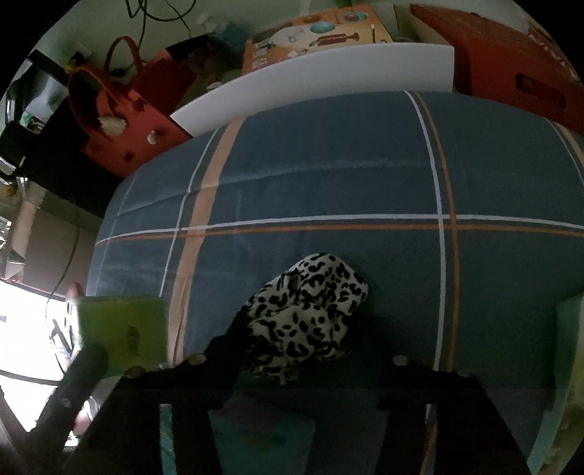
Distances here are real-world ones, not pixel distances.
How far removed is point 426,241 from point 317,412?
0.417 feet

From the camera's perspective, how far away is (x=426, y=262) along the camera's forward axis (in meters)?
0.12

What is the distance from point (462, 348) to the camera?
96 millimetres

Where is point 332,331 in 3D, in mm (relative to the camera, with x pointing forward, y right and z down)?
(106, 18, 36)

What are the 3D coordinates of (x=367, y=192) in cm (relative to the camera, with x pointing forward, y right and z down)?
(14.6, 5.0, -4.6)

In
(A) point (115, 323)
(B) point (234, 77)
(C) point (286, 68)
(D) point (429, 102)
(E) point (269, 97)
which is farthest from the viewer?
(B) point (234, 77)

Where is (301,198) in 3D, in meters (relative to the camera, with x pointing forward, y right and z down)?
(0.165, 0.004, -0.044)

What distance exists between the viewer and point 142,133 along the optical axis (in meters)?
0.30

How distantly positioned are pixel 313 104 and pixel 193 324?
0.24 m

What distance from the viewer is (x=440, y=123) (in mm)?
138

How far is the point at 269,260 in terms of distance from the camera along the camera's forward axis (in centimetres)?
16.0

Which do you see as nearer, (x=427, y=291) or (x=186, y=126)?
(x=427, y=291)

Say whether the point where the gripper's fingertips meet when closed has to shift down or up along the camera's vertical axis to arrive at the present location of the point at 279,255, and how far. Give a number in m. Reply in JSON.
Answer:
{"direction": "up", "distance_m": 0.038}

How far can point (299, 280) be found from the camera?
0.12 metres

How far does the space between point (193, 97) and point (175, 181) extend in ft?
0.57

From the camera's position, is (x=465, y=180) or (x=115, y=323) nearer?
(x=115, y=323)

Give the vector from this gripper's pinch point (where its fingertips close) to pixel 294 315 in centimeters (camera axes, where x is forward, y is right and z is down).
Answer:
(-2.3, -0.2, -0.9)

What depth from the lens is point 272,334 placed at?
0.10m

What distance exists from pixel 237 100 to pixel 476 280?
0.32 meters

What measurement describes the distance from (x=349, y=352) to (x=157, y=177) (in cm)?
32.9

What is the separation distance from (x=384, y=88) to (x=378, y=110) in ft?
0.24

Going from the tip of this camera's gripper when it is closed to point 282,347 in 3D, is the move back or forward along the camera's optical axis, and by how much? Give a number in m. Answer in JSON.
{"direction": "back", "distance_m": 0.029}

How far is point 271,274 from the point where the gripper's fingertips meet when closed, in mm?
41

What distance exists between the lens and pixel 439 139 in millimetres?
135

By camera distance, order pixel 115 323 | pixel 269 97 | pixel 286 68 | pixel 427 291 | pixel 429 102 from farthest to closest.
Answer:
1. pixel 269 97
2. pixel 286 68
3. pixel 429 102
4. pixel 427 291
5. pixel 115 323

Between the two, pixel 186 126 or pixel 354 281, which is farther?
pixel 186 126

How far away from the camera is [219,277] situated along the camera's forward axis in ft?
0.57
